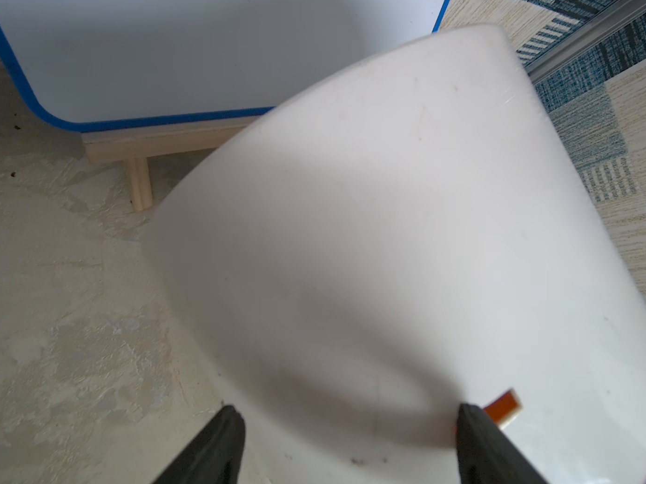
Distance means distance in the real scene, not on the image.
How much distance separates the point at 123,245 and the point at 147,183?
0.05 m

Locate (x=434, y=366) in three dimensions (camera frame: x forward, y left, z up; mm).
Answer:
(89, -33, -35)

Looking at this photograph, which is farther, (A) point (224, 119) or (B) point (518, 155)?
(A) point (224, 119)

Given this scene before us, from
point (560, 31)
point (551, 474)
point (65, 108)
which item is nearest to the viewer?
point (551, 474)

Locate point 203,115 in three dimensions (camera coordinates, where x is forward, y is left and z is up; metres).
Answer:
(0.230, 0.082, 0.083)

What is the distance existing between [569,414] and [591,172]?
2.182ft

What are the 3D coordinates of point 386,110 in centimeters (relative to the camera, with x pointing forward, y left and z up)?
(9.8, -2.1, 3.9)

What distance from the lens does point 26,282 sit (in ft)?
0.80

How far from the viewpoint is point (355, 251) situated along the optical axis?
0.307 ft

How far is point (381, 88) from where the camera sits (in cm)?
9.9

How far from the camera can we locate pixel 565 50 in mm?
549

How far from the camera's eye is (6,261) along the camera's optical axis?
241 millimetres

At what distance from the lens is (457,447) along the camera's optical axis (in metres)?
0.09

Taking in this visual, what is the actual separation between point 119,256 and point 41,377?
0.289 ft

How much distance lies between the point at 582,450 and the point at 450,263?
7.0 centimetres

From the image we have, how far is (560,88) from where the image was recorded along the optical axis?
578mm

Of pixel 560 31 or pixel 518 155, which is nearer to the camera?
pixel 518 155

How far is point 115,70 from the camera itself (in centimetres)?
18.7

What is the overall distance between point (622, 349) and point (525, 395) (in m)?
0.05

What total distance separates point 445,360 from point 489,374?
0.050ft

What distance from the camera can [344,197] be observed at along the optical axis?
3.74 inches

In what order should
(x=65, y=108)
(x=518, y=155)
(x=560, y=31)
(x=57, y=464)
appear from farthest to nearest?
(x=560, y=31) > (x=57, y=464) > (x=65, y=108) > (x=518, y=155)

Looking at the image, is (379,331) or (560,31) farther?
(560,31)
